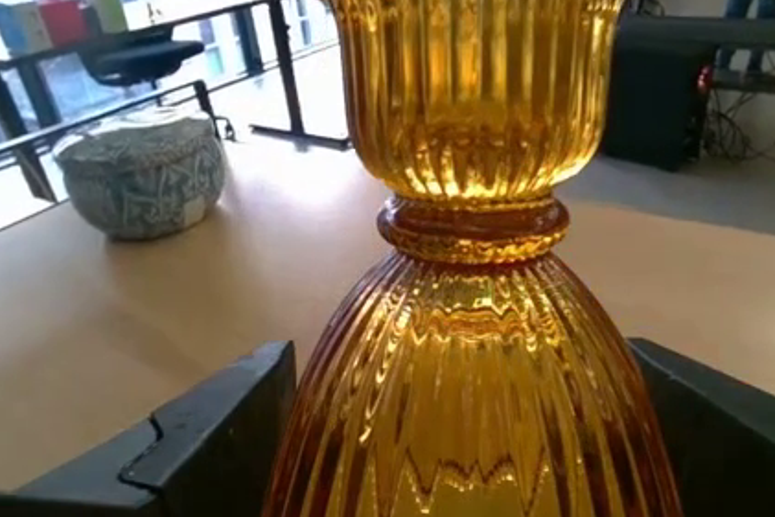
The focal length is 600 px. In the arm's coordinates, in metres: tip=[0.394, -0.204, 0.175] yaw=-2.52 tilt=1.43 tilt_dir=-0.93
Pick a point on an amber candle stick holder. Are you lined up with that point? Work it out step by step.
Amber candle stick holder: at (470, 473)
Where the gripper would land, going straight down: (485, 499)
Offset right in the picture ~ -0.002 m
Offset up in the picture ~ -0.038 m (as if seen from straight overhead; perspective puts the point's pixel above the landing spot)
Picture right, in the arm's axes = (cos(yaw), sin(yaw)) = (cos(-2.52), sin(-2.52)) = (-0.813, -0.582)
Picture up, in the arm's axes = (-sin(yaw), cos(yaw)) = (0.582, -0.813)
Move = offset right * picture right + offset up * picture up = -0.002 * (-0.813, -0.582) + (-0.038) * (0.582, -0.813) = (-0.020, 0.032) m
New position = tip + move = (0.394, -0.204) + (-0.020, 0.032) = (0.374, -0.172) m
Length of the move = sqrt((-0.020)**2 + 0.032**2) = 0.038 m
Lined up (within 0.02 m)? 0.038 >= 0.02, so no
